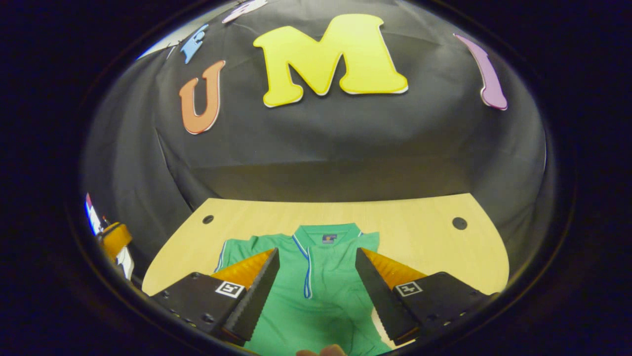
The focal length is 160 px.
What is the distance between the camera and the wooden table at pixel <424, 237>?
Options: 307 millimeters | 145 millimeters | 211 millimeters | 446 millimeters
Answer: 307 millimeters
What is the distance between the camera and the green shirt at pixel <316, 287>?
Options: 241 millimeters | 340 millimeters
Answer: 241 millimeters
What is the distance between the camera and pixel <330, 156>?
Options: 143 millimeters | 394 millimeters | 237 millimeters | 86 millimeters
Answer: 394 millimeters
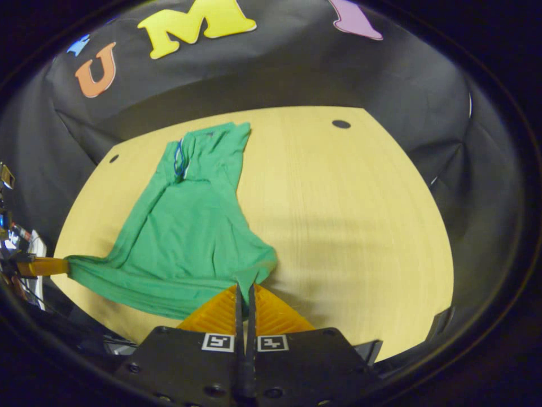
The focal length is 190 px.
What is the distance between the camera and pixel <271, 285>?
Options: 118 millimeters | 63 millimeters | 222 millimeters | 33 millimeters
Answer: 222 millimeters
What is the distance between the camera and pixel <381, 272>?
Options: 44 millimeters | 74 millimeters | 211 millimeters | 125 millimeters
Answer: 211 millimeters
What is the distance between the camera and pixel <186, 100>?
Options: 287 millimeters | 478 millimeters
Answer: 478 millimeters
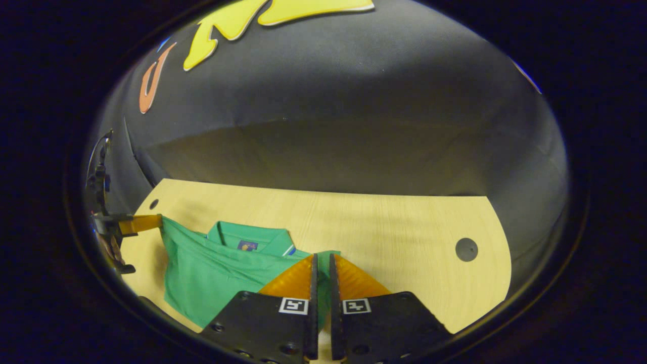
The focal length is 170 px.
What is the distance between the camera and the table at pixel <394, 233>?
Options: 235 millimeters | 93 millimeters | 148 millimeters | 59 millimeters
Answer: 235 millimeters
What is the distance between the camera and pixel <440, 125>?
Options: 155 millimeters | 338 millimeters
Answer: 155 millimeters
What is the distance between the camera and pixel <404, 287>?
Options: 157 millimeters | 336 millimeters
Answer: 157 millimeters
